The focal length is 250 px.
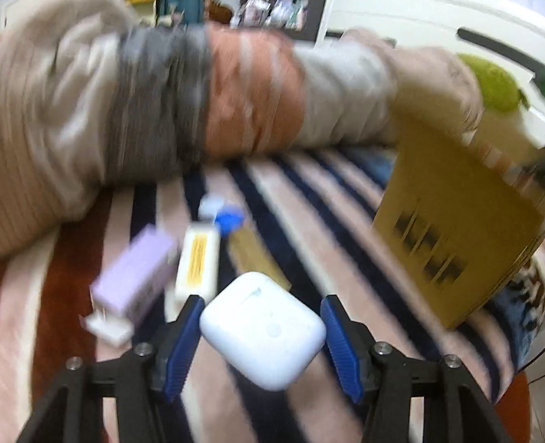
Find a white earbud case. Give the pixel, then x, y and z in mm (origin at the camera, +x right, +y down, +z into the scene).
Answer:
(264,330), at (-3, 46, 100)

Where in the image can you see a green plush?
[499, 88]

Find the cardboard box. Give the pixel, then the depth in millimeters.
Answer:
(456,219), 166 millimeters

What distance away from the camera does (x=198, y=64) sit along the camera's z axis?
0.274m

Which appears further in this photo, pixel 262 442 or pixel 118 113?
pixel 118 113

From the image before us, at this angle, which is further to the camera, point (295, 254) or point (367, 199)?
point (367, 199)

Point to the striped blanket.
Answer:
[326, 211]

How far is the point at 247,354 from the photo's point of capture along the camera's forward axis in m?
0.095

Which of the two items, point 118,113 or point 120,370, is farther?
point 118,113

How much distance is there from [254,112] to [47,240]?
1.066 ft

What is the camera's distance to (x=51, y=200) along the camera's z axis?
0.189 m

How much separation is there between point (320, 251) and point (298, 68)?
25.6 cm

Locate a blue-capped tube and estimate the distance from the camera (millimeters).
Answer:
[247, 243], 256 millimeters

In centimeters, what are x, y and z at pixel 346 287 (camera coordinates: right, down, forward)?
(7.0, 6.1, 22.3)

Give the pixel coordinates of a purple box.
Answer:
(133, 273)

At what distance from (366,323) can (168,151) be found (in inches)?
11.80

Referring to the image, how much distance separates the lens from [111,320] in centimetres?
16.3

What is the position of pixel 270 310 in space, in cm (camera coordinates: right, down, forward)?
(-0.1, 3.9, 10.6)

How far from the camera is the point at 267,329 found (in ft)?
0.330

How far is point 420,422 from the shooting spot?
0.121 m

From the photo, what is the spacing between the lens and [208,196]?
1.029ft

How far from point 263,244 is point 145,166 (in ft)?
0.596

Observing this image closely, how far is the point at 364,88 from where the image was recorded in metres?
0.327
